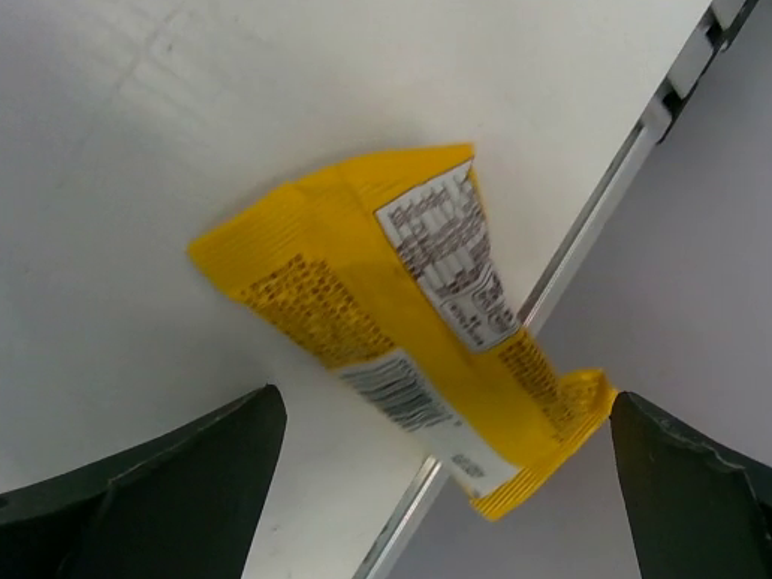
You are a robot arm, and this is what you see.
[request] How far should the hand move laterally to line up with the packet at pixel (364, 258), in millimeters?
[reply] Left: 16 mm.
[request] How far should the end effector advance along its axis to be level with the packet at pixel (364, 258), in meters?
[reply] 0.009 m.
